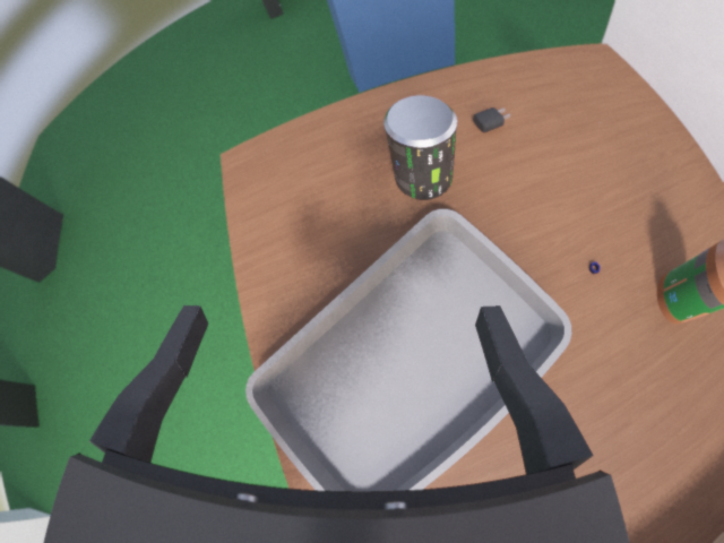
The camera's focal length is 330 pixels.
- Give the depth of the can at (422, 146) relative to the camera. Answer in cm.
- 29.1cm
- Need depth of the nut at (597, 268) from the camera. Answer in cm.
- 31.7cm
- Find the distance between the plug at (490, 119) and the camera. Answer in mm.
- 388mm
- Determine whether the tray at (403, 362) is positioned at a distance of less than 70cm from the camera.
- yes
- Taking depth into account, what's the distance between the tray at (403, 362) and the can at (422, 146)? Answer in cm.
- 21.8cm
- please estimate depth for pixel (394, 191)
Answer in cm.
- 40.2cm
